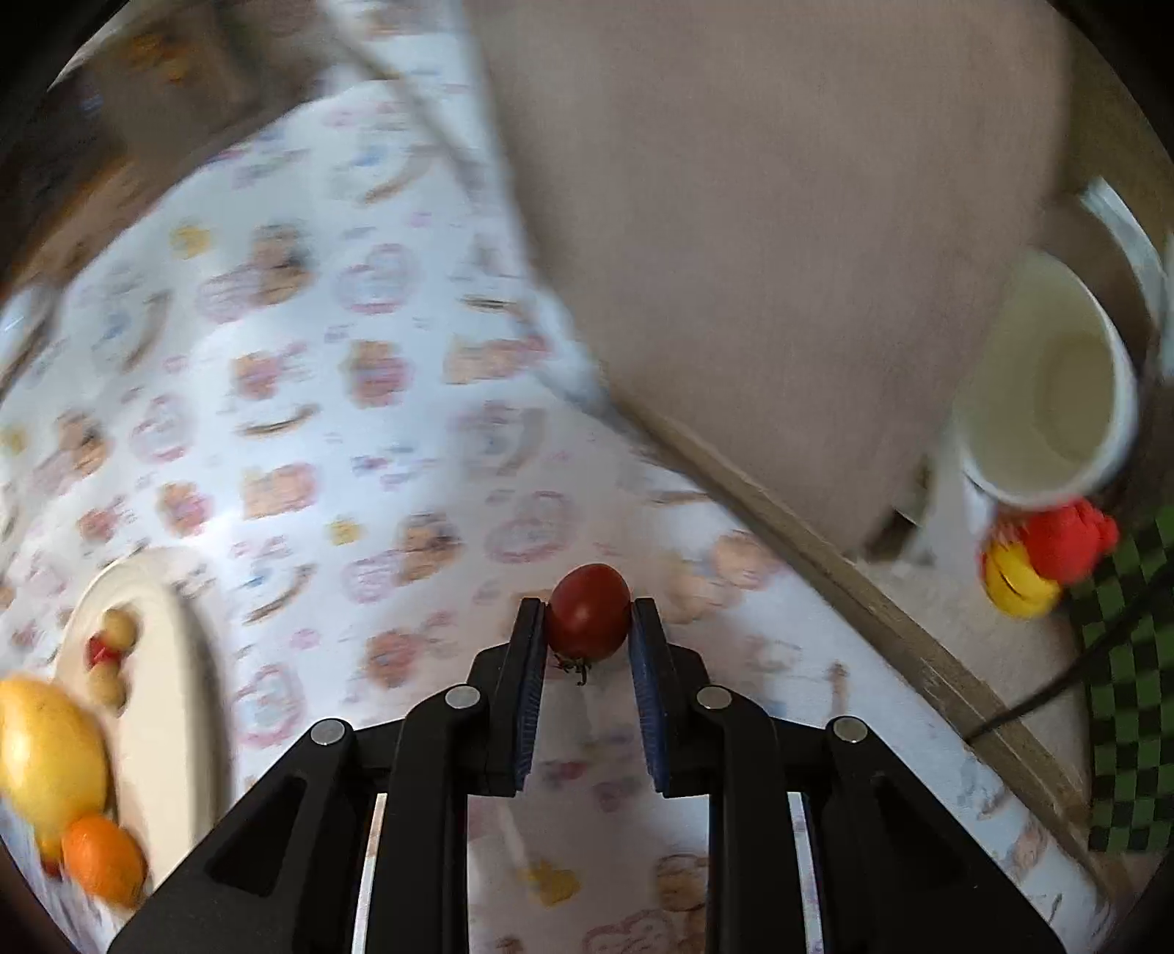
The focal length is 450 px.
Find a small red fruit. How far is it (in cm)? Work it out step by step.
Pixel: (588, 610)
Endpoints: (555, 586), (618, 649)
Size in pixels = √((618 − 555)² + (649 − 586)²) = 89 px
Real size ≈ 2.5 cm
Distance = focal length × real size / size in pixels = 450 × 2.5 / 89 = 12.6 cm
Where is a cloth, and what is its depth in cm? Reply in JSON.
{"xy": [308, 382], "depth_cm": 17.6}
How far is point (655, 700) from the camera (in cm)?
8.2
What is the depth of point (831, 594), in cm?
14.5
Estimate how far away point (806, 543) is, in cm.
15.2
